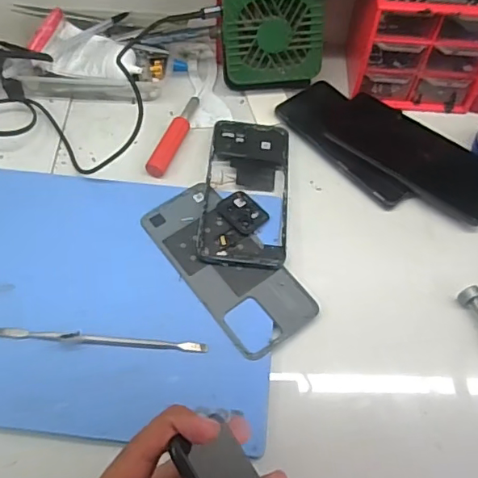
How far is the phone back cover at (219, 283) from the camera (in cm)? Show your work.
Edge pixels: (173, 197), (288, 341)
True size ≈ 15.5 cm
Apparent size = sqrt((288 - 173)^2 + (341 - 197)^2) = 184 px
Focal length ≈ 520 px
Depth = focal length * true size / apparent size = 520 * 15.5 / 184 = 43.8 cm
